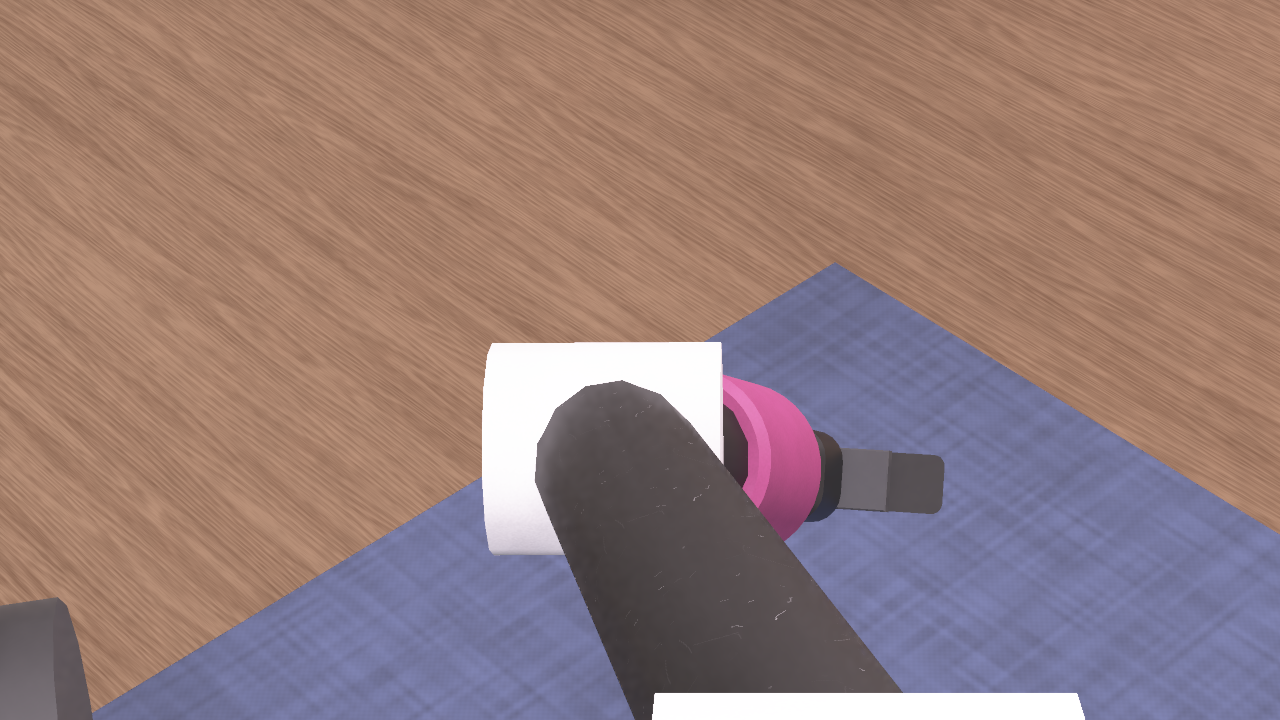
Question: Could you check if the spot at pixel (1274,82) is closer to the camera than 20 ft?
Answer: Yes.

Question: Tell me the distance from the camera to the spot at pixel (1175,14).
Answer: 10.1 ft.

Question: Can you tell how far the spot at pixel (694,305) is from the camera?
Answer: 8.8 ft.

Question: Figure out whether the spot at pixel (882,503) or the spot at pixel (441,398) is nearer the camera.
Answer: The spot at pixel (882,503).

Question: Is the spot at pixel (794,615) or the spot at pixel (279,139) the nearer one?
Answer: The spot at pixel (794,615).

